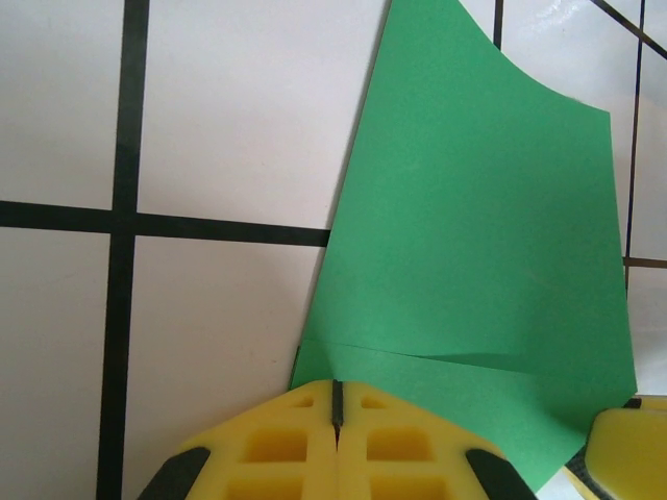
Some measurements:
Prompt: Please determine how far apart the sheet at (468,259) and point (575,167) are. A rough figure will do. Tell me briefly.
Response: Looks like 7 cm.

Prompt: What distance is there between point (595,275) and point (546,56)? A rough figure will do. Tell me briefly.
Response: Straight line: 9 cm.

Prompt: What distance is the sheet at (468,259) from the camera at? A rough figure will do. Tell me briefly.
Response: 12 cm, roughly.

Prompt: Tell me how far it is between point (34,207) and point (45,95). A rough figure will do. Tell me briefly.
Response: Just about 2 cm.

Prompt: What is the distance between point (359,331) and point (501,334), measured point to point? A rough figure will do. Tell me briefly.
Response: Estimated: 6 cm.

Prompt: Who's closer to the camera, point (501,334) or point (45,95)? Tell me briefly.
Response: Point (45,95).

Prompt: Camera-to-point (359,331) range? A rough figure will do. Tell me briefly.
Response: Estimated at 10 cm.

